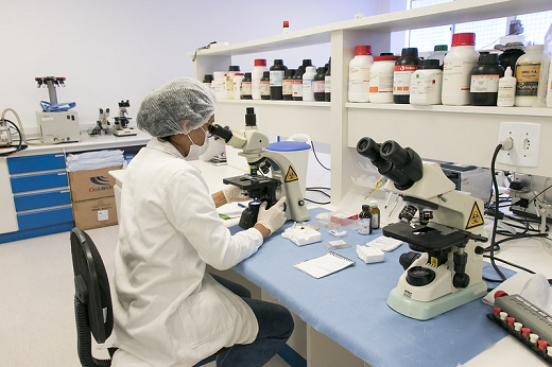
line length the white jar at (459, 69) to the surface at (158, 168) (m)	0.89
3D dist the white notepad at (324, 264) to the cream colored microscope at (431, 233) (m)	0.34
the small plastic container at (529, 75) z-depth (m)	1.45
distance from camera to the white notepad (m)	1.53
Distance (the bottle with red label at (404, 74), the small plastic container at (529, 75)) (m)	0.37
